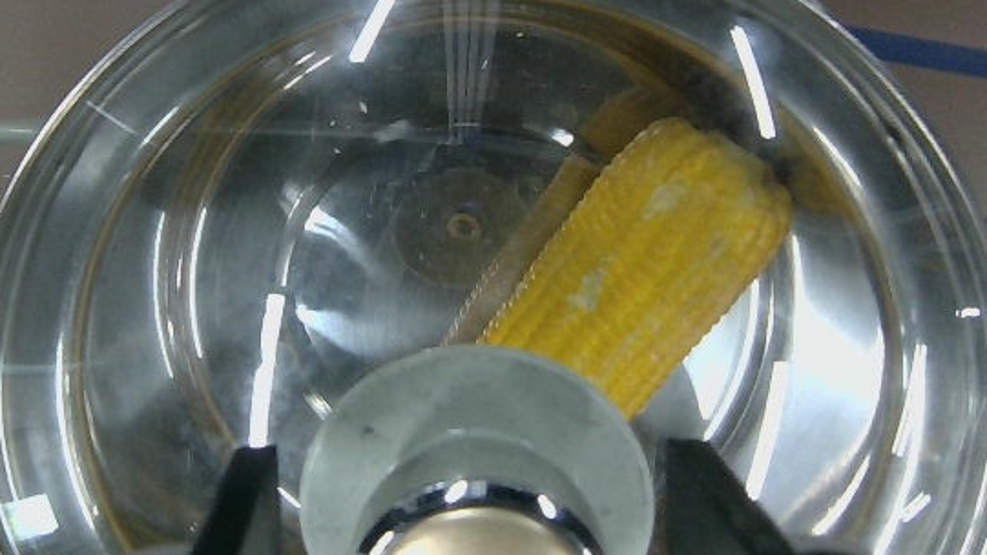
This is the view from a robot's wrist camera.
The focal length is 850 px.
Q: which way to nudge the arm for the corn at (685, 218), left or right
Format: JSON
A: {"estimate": "right"}
